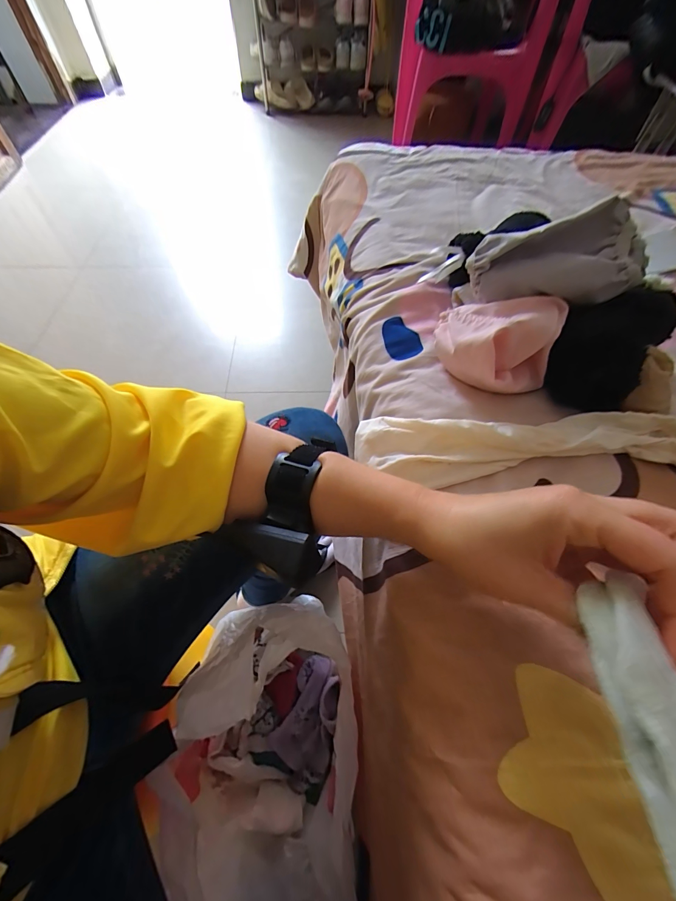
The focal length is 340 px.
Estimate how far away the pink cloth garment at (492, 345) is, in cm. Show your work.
Edges: (433, 332), (560, 332)
Real span ≈ 11.8 cm
Span in pixels = 560 − 433 = 127 px
Depth = focal length × real span ÷ span in pixels = 340 × 11.8 ÷ 127 = 31.6 cm
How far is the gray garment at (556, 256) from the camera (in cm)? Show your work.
Edges: (464, 297), (644, 241)
Real span ≈ 16.8 cm
Span in pixels = √((644 − 464)² + (297 − 241)²) = 189 px
Depth = focal length × real span ÷ span in pixels = 340 × 16.8 ÷ 189 = 30.2 cm
